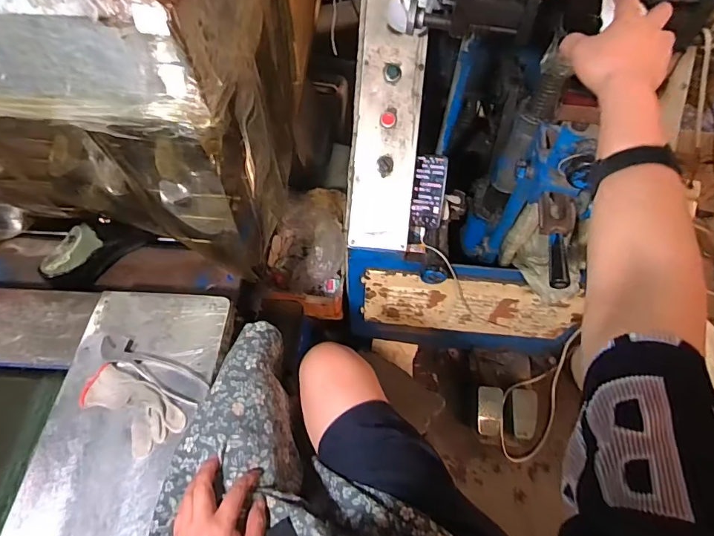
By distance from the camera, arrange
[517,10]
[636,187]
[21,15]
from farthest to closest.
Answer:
1. [517,10]
2. [21,15]
3. [636,187]

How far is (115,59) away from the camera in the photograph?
0.483 metres

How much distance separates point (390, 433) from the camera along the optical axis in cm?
62.4

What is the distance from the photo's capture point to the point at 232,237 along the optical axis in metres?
0.834

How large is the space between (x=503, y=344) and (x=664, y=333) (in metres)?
1.141

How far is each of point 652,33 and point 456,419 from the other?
111.1 centimetres

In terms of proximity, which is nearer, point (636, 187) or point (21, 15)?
point (636, 187)

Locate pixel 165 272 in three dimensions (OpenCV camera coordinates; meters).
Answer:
(-0.359, 0.008, 0.821)

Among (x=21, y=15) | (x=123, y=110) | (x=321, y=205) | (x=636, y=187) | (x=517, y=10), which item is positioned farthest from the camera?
(x=321, y=205)

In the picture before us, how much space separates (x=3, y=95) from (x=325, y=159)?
103.6 centimetres

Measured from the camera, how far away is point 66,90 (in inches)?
20.78

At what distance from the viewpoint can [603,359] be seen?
312 millimetres

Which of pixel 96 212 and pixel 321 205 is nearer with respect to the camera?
pixel 96 212

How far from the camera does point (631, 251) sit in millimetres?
348

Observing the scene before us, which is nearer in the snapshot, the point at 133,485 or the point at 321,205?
the point at 133,485

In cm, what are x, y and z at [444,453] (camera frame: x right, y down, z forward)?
(27.4, 58.2, 134.7)

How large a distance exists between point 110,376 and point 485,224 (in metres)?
0.810

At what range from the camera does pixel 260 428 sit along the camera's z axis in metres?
0.591

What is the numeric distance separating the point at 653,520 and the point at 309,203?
3.894 ft

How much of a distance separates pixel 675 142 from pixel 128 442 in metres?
1.110

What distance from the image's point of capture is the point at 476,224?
1080 mm

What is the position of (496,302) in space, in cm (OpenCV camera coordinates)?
(35.4, 8.7, 108.7)

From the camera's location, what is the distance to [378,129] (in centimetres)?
89.5
